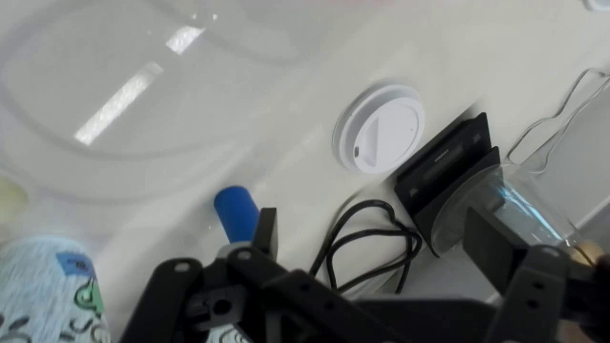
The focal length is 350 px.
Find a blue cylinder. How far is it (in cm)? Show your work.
Position in the image: (236, 207)
Opposite edges: (221, 222), (256, 206)
Apparent span = √((256 − 221)² + (222 − 206)²) = 38 px
Physical span ≈ 2.8 cm
Depth = focal length × physical span / apparent span = 350 × 2.8 / 38 = 25.8 cm
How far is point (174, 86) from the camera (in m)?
0.208
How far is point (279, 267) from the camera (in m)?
0.108
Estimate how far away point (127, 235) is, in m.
0.253
